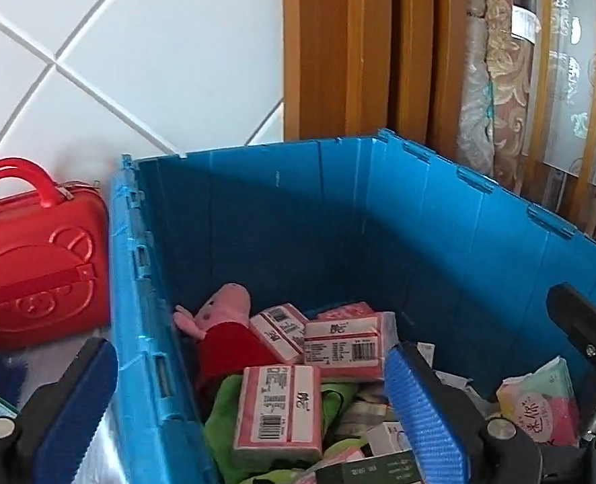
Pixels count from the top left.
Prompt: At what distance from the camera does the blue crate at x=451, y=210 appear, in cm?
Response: 49.4

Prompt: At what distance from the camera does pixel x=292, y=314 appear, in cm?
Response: 61.9

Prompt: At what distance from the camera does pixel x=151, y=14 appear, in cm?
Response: 62.3

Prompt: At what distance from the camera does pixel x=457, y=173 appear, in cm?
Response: 48.1

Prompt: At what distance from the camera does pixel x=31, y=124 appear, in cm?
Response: 58.3

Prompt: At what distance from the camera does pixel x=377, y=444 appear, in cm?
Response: 33.0

